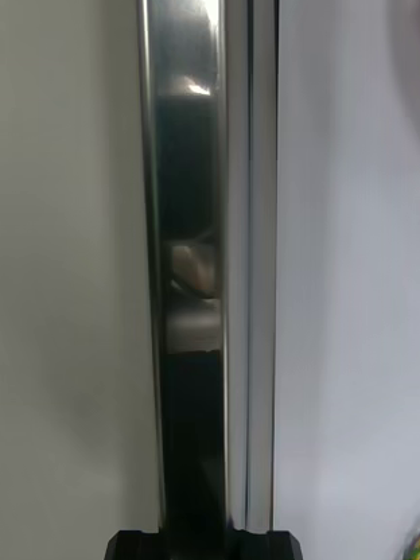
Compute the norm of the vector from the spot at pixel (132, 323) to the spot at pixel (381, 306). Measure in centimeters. approx. 5.0 cm
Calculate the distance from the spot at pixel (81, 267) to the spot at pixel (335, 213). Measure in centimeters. approx. 5.0 cm
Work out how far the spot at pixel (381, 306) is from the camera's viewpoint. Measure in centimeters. approx. 10.8 cm
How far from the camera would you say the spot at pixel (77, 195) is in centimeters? approx. 9.9 cm
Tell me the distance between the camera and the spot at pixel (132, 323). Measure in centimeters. approx. 10.7 cm
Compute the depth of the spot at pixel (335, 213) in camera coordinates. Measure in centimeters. approx. 10.2 cm
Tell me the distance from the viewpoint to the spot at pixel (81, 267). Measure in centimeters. approx. 10.3 cm
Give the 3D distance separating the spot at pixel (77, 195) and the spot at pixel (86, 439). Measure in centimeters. approx. 5.2 cm
